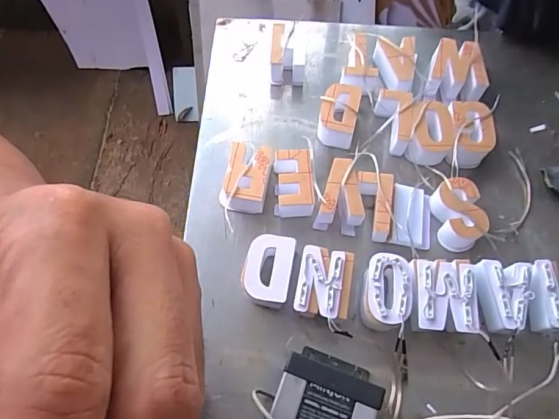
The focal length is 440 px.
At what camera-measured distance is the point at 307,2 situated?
4.718 feet

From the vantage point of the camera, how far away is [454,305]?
21.14 inches

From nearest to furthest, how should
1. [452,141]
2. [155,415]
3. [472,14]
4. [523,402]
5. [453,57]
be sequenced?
[155,415], [523,402], [452,141], [453,57], [472,14]

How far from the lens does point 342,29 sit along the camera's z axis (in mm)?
762

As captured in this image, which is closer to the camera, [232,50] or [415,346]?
[415,346]

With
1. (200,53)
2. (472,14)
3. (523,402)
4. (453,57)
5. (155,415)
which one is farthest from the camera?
(200,53)

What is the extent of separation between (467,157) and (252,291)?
14.48 inches

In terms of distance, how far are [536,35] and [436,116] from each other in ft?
0.82

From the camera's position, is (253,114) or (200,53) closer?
(253,114)

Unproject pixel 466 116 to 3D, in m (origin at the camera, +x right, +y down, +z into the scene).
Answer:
(0.273, -0.136, 0.644)

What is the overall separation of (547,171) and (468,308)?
10.66 inches

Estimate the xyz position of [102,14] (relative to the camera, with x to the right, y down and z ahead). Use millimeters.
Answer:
(-664, -729, 1635)

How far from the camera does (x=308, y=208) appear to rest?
0.62 m

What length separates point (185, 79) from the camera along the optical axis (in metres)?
1.63

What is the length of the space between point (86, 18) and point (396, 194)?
151.8 cm

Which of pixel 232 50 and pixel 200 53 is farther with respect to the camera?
pixel 200 53

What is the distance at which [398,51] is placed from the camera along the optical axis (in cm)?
68.7

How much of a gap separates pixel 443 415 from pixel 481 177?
34.3 cm

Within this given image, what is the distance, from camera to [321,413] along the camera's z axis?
0.49 meters

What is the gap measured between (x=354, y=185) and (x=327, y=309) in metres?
0.17

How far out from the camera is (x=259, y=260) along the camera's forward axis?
0.56 metres

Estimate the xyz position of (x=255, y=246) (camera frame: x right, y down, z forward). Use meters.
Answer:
(-0.030, 0.047, 0.558)

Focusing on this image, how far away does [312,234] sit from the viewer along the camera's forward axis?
622mm
